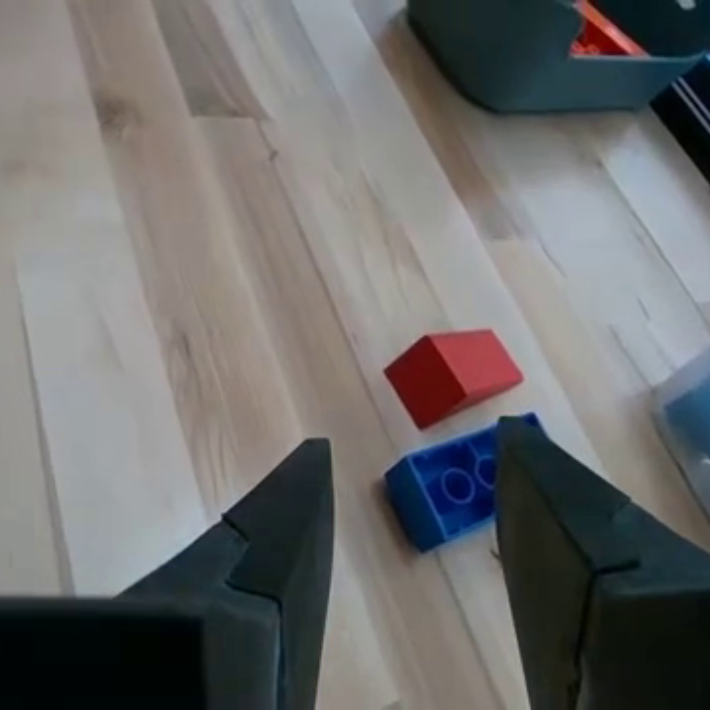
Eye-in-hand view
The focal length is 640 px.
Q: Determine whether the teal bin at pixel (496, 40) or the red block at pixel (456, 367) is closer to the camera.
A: the red block
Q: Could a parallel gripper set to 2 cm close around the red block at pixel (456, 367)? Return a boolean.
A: false
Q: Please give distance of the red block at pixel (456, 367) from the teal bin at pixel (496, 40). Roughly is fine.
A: ~8 in
